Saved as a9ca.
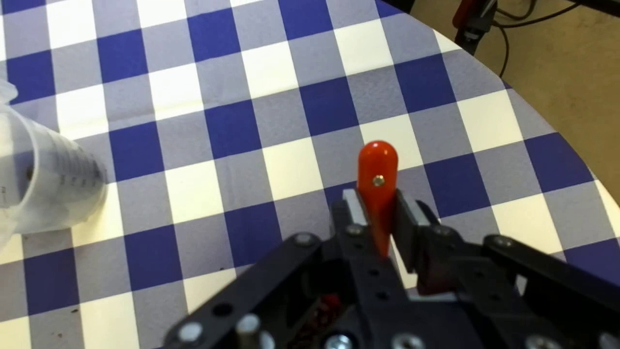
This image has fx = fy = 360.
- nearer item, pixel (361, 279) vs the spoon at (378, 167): pixel (361, 279)
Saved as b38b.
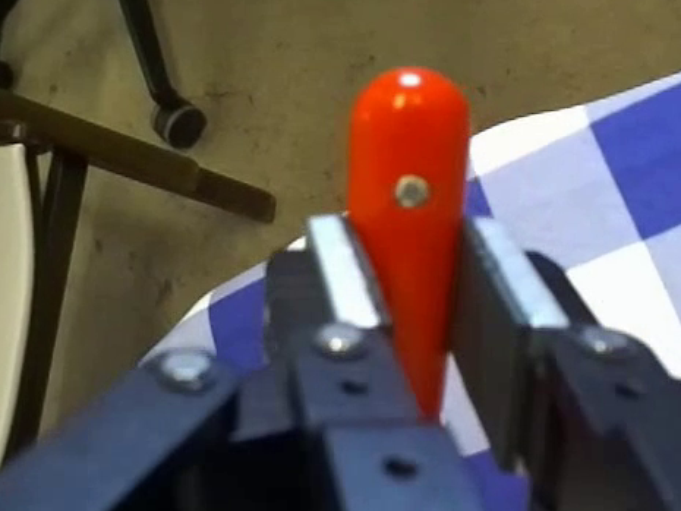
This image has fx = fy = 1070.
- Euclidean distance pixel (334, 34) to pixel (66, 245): 51.5 centimetres
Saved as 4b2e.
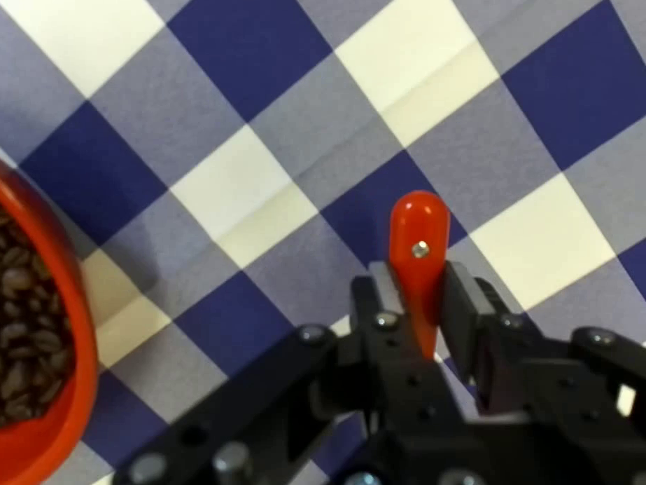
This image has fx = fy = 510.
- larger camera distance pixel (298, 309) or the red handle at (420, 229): pixel (298, 309)
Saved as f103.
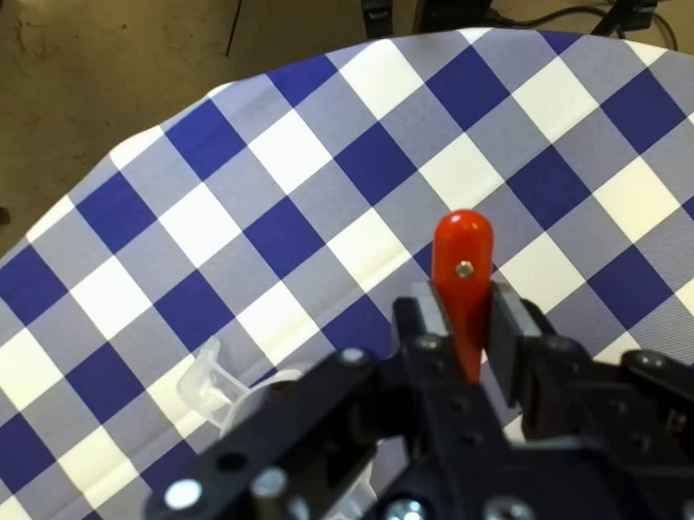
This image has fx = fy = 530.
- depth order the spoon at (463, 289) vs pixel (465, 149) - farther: pixel (465, 149)
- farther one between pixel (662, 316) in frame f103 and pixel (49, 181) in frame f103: pixel (49, 181) in frame f103
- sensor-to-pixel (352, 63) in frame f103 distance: 36.7 centimetres
